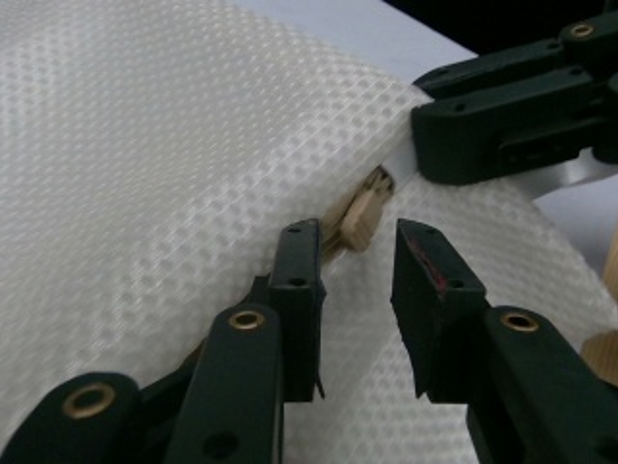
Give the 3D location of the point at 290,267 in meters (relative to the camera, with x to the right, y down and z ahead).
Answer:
(-0.003, 0.007, 0.079)

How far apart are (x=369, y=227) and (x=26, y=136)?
0.464ft

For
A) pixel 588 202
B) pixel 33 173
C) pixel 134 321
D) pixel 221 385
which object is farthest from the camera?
pixel 588 202

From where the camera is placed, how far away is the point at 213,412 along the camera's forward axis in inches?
1.98

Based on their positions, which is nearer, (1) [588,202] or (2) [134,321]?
(2) [134,321]

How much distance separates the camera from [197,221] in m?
0.106

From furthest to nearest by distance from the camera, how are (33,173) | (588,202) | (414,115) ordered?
1. (588,202)
2. (33,173)
3. (414,115)

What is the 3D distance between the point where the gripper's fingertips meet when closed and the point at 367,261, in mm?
10

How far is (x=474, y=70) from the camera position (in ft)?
0.401

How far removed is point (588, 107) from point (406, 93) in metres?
0.046

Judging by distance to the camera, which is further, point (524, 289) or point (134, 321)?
point (524, 289)

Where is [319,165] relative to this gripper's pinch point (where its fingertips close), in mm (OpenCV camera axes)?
(-9, -26, 2)

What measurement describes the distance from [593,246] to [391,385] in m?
0.154

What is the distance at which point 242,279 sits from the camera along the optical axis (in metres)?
0.094

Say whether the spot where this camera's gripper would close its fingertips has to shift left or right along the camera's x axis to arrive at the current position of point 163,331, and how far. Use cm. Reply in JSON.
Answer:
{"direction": "left", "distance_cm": 4.3}

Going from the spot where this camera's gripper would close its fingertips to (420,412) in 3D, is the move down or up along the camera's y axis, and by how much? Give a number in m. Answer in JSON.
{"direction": "down", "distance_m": 0.049}

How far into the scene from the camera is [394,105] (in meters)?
0.120

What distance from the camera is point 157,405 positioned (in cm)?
6.3

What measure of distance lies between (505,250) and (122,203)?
13.1 cm

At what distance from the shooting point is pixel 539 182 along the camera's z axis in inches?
5.36

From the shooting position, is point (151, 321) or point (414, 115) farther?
point (414, 115)

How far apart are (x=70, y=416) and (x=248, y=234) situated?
0.055 m

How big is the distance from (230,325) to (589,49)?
0.129 m

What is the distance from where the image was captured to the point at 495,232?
13.8 centimetres

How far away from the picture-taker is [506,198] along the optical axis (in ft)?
0.445

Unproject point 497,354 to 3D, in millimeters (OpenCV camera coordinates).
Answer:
(27, 18, 60)

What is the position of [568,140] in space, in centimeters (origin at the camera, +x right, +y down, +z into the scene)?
(6.6, -2.3, 10.5)
